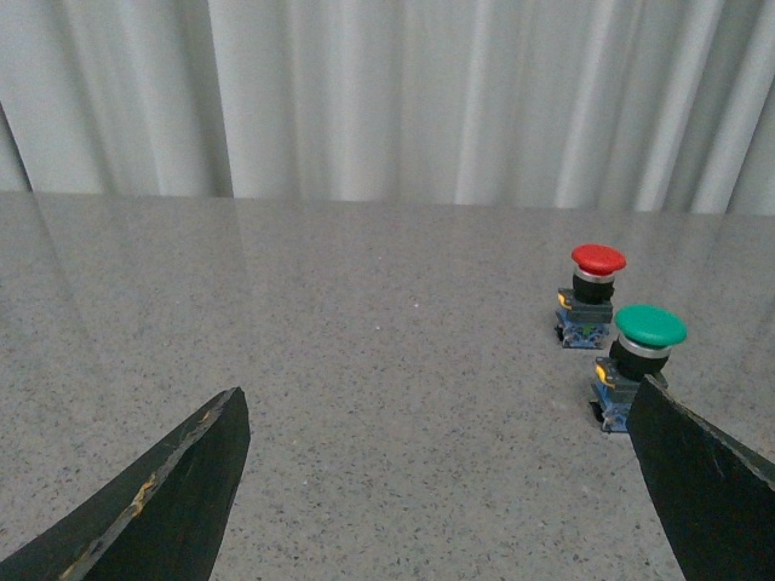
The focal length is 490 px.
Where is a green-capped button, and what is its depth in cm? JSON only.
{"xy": [649, 326], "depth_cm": 27.1}
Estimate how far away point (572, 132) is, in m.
0.631
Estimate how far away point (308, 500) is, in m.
0.254
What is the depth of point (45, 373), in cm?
34.6
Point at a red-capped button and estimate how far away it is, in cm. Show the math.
Location: (596, 259)
Edges: (573, 260), (625, 260)
Size in pixels = 625 - 573 = 52 px
Real size ≈ 3.7 cm
Depth = focal length × real size / size in pixels = 490 × 3.7 / 52 = 34.9 cm
